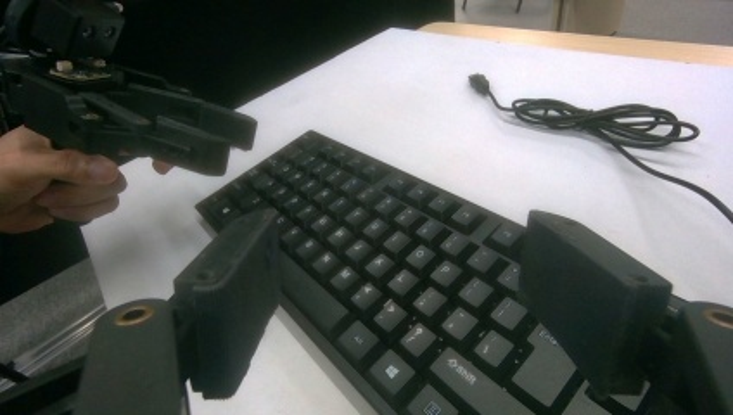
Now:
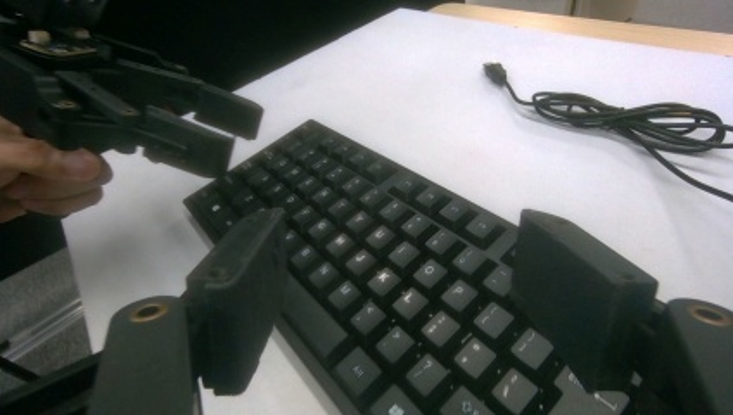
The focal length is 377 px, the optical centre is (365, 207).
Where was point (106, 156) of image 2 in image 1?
[121, 170]
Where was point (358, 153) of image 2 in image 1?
[355, 157]
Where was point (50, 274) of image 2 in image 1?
[55, 294]
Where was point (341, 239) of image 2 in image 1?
[341, 231]
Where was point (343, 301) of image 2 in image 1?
[345, 286]
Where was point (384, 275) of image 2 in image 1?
[380, 260]
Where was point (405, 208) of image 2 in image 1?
[397, 203]
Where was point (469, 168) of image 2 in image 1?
[456, 168]
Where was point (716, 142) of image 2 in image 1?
[674, 137]
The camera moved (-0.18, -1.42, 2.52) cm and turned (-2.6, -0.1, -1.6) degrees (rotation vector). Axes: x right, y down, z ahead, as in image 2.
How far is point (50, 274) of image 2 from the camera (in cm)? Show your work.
Same point in image 1: (55, 294)
Lens distortion: small
Without the rotation = (55, 294) rotated by (2.6, 0.1, 1.6) degrees = (57, 267)
Parallax in x = 57 - 50 = 7 px, too small to triangulate
Estimated depth ≈ 122.8 cm
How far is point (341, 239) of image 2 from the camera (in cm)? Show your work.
Same point in image 1: (341, 231)
Lens distortion: small
Without the rotation = (341, 231) rotated by (2.6, 0.1, 1.6) degrees = (341, 213)
Parallax in y = 213 - 239 = -26 px
Pixels from centre = 213 - 207 = 6 px
Depth = (focal length · move down - pixels from centre · move ahead) / parallax = (377 · (-1.42) - 6 · 2.52) / (-26) = (-535.34 - 15.12) / (-26) = -550.46 / (-26) = 21.2 cm
